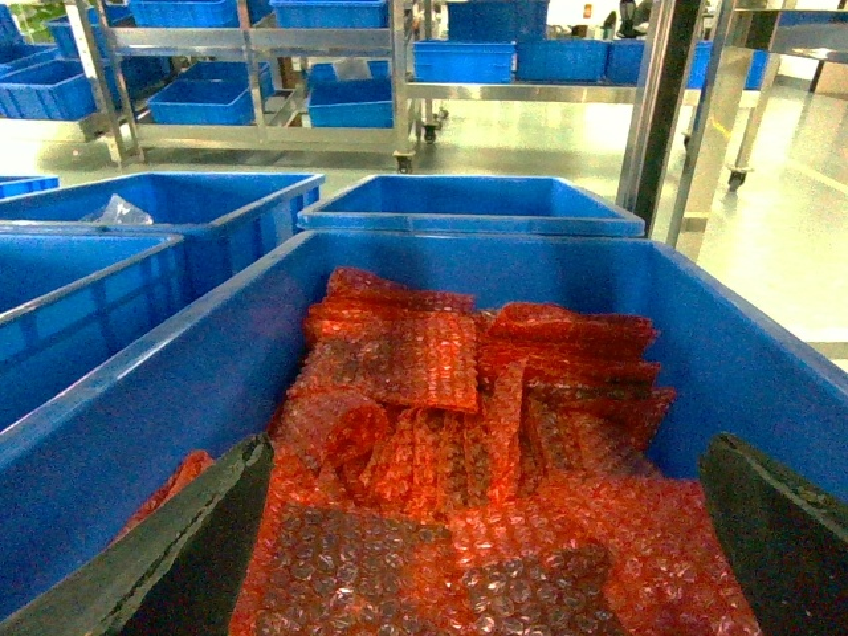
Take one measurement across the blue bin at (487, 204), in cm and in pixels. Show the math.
Real span ≈ 34.9 cm
Endpoints: (321, 201), (618, 207)
Span in the image = √((618 − 321)² + (207 − 201)²) = 297 px
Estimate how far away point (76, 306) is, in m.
0.38
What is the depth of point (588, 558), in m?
0.24
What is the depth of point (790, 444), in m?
0.26
